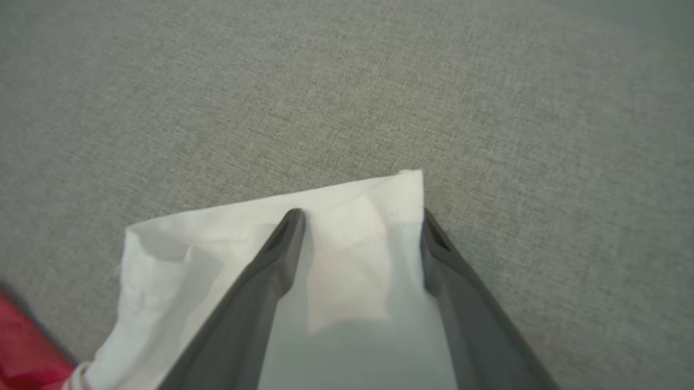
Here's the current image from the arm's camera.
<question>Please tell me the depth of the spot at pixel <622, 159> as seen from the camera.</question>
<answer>~10.0 centimetres</answer>
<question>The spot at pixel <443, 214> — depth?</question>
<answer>~9.9 centimetres</answer>
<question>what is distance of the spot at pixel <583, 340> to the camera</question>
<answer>~8.4 centimetres</answer>
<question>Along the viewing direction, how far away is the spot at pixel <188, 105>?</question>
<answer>~12.2 centimetres</answer>
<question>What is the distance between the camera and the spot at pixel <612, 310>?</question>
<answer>~8.6 centimetres</answer>
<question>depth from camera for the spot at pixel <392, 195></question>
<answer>~9.8 centimetres</answer>
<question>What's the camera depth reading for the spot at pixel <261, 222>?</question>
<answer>~10.4 centimetres</answer>
